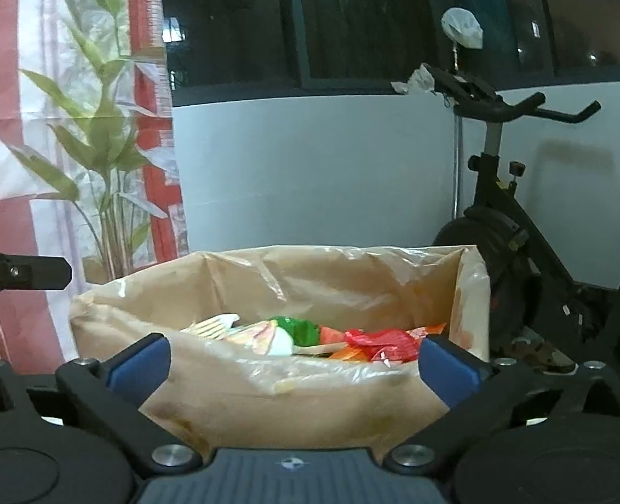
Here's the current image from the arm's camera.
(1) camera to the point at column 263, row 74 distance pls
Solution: roughly 1350 millimetres
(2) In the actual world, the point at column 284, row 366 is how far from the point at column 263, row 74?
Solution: roughly 1355 millimetres
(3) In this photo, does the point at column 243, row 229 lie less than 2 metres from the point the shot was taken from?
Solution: yep
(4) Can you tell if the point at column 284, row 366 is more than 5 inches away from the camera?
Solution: yep
